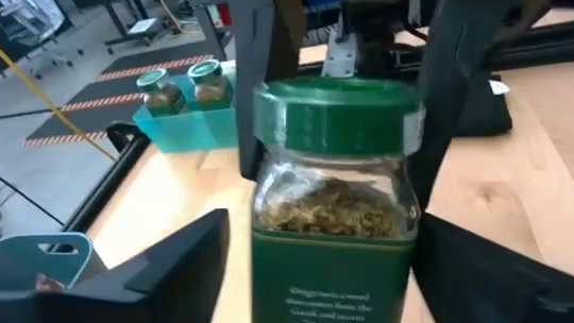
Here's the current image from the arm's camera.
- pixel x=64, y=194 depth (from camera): 2.14 m
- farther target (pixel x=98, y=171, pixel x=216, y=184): pixel x=98, y=171
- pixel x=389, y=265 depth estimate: 0.08 m
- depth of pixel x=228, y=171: 0.45 m
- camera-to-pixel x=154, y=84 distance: 0.47 m
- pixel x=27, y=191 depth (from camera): 2.29 m
